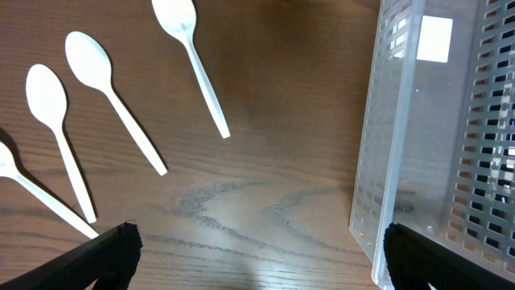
As viewed from the wrist camera, by how much is the white spoon at x=43, y=87 above or below the gripper's line?
0.010m up

Distance from the jaw tips to the white spoon at x=43, y=87 along the approach axis?
A. 0.189m B. 0.275m
A

To grab the white spoon at x=43, y=87, do I steer left or right?
A. right B. left
B

